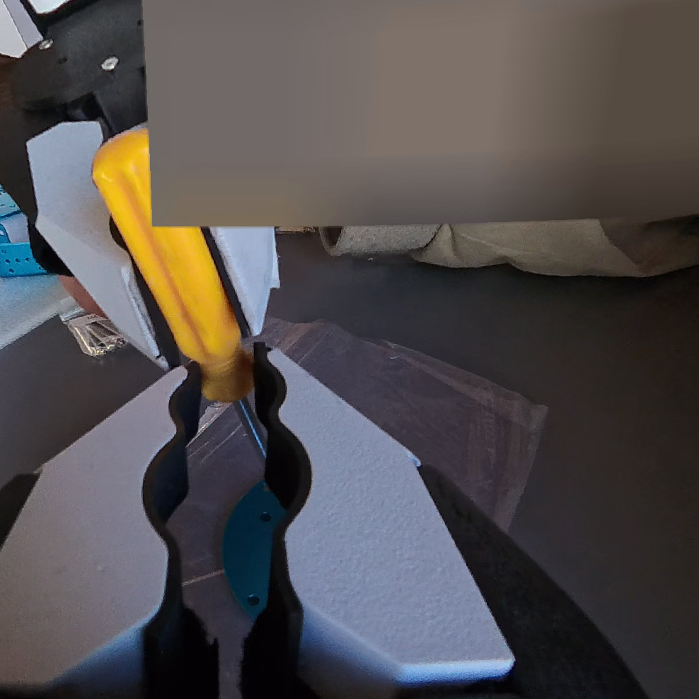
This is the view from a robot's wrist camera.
(1) Let me check the distance from pixel [524, 610] to pixel [332, 352]. In centimeters, please. Reply in plain English.
Solution: 23.7 centimeters
(2) What's the depth of pixel [526, 258] in this frame (centimeters)? Reply in plain English.
Solution: Around 35.5 centimeters.
(3) depth from camera for pixel [524, 610]
In centimeters, please. Reply in plain English.
Solution: About 7.5 centimeters from the camera.
